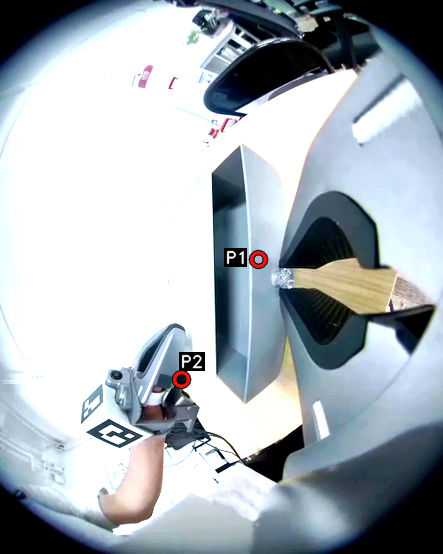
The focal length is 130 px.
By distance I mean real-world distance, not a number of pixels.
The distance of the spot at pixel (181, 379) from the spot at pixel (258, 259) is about 0.22 m.
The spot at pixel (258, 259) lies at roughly 0.11 m from the camera.
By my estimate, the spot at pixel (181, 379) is 0.18 m from the camera.
